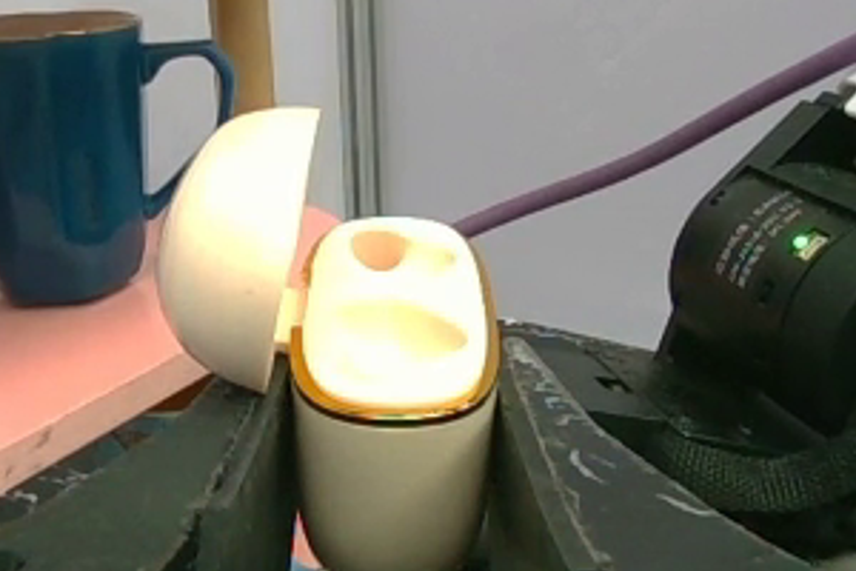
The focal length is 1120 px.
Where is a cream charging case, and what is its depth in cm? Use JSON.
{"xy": [389, 329], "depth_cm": 11.8}
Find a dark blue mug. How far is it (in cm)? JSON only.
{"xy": [41, 92], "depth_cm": 41.6}
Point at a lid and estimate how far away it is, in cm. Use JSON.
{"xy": [232, 229], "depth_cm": 11.0}
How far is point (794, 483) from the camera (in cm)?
24.1
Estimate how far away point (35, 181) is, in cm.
42.6
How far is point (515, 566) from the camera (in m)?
0.100
